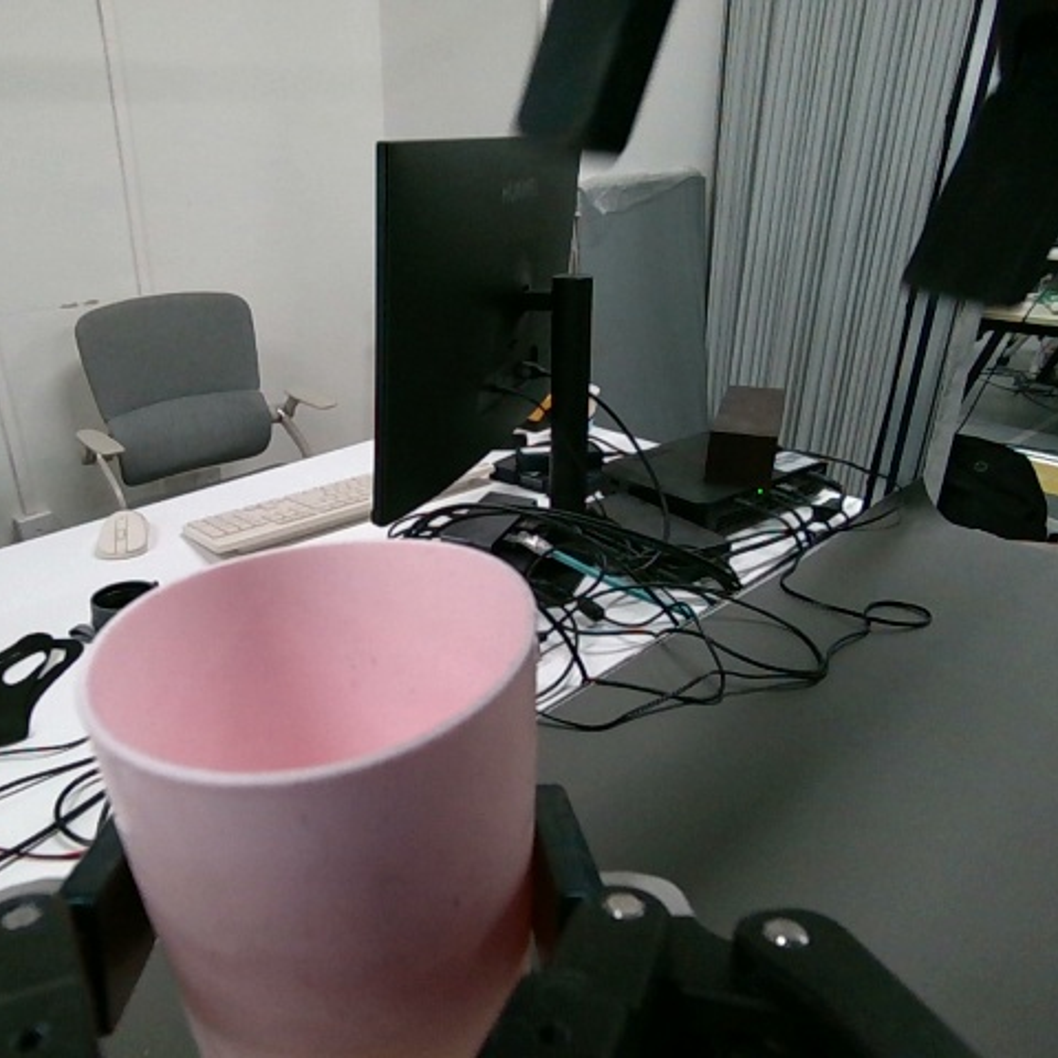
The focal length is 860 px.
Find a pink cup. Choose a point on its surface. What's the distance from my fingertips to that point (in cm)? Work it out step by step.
Where the fingertips would meet: pixel (350, 861), depth ~ 16.4 cm
Pink cup: pixel (311, 715), depth ~ 16.3 cm
Forward = object depth - fingertip depth = 16.3 - 16.4 = -0.1 cm
Right of the fingertips ~ -0.7 cm
Down from the fingertips ~ -2.9 cm
Straight-line distance = sqrt(forward**2 + right**2 + down**2) = sqrt((-0.1)**2 + (-0.7)**2 + (-2.9)**2) = 3.0 cm
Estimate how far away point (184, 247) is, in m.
2.229
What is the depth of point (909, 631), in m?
0.852
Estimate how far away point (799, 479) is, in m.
1.130
